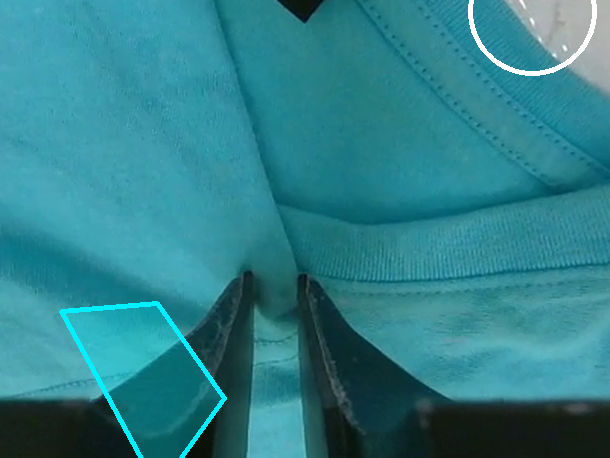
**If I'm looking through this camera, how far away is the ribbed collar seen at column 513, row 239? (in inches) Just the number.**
5.4

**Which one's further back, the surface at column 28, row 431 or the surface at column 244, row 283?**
surface at column 244, row 283

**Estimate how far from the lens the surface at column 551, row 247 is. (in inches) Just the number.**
5.3

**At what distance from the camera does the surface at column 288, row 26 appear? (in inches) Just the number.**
4.9

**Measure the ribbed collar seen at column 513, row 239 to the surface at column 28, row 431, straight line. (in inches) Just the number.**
4.8

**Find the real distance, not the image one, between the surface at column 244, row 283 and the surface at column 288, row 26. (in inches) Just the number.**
2.3

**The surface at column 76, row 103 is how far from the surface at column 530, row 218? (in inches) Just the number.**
4.2

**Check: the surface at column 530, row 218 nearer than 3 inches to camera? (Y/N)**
N

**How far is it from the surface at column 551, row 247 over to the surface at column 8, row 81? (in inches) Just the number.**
5.1

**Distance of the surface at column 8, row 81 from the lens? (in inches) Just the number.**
5.2

